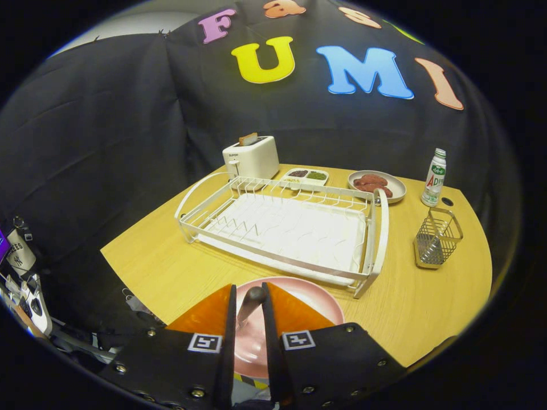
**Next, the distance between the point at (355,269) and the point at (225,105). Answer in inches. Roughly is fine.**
37

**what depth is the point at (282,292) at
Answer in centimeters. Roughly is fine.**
12

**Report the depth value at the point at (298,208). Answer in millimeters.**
497

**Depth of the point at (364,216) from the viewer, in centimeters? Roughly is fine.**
42

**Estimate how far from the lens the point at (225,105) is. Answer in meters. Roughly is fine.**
0.78

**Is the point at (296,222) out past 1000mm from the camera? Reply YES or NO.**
NO

